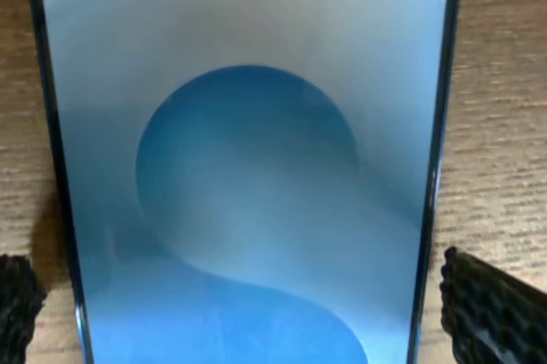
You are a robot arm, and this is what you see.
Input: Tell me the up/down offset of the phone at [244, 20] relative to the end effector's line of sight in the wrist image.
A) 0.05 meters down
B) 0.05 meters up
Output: B
